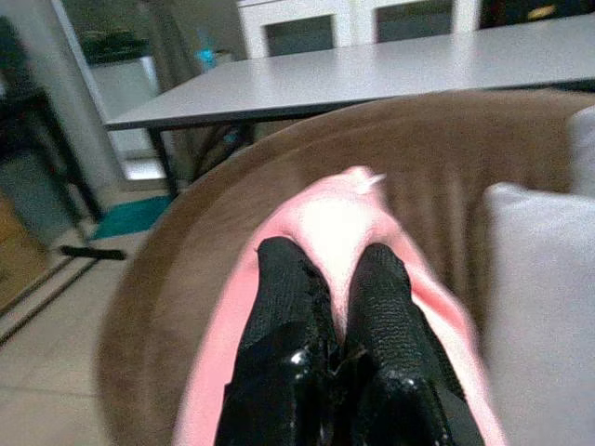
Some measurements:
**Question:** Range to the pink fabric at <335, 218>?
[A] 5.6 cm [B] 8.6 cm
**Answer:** [B] 8.6 cm

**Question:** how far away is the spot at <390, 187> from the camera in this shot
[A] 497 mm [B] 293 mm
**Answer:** [A] 497 mm

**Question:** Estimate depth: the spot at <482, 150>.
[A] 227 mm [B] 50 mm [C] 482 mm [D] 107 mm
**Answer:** [C] 482 mm

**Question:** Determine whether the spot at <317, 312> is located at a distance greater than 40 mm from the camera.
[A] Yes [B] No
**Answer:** [A] Yes

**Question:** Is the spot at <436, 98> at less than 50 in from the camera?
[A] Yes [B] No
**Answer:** [A] Yes

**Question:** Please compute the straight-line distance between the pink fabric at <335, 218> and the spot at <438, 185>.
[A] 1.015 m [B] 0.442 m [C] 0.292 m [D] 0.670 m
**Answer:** [B] 0.442 m

